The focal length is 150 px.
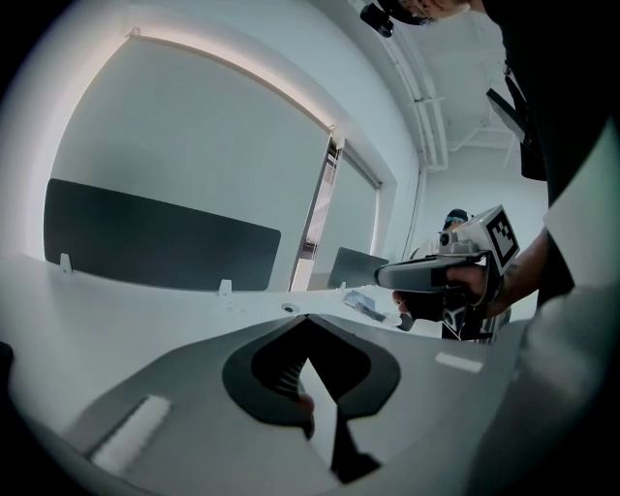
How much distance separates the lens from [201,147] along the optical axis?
428 millimetres

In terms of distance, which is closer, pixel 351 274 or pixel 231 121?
pixel 231 121

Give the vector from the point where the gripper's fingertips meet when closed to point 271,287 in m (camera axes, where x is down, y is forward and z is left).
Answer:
(0.177, 0.672, 0.211)

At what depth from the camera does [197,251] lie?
0.358m

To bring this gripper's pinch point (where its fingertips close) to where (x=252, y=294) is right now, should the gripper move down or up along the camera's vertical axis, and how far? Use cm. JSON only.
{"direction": "down", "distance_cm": 12.4}

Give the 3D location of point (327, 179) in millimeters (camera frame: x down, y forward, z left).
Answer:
(-492, 1027, -145)

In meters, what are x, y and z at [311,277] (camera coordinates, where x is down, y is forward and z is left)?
(0.235, 1.063, -0.023)

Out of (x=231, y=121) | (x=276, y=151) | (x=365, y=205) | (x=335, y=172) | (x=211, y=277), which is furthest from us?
(x=365, y=205)

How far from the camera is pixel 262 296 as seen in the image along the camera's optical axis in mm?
510

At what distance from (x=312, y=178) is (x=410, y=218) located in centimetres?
182.6

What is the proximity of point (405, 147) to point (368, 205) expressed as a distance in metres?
0.972

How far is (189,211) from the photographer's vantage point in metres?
0.325

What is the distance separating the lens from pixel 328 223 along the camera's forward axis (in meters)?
1.046

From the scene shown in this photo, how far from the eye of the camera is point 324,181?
1043 millimetres

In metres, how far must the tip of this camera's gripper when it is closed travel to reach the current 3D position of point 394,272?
0.099

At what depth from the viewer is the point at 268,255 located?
1.658ft

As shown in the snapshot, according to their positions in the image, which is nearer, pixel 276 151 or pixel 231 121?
pixel 231 121

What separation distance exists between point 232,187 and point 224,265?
1.111 ft

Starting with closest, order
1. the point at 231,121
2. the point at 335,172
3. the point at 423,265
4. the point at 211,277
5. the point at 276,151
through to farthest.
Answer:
the point at 423,265
the point at 211,277
the point at 231,121
the point at 276,151
the point at 335,172

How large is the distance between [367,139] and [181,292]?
1.292 m

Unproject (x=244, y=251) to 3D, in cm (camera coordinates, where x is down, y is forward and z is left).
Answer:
(1.8, 44.8, 20.4)

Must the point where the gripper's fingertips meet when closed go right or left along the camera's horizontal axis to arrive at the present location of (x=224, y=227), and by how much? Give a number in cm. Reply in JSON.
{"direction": "left", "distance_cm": 25.4}

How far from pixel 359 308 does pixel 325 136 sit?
3.269ft

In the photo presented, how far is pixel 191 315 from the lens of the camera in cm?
28.9

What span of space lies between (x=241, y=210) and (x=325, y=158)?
23.71 inches

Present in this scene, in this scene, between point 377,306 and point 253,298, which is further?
point 377,306

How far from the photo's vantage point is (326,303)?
60.9 centimetres
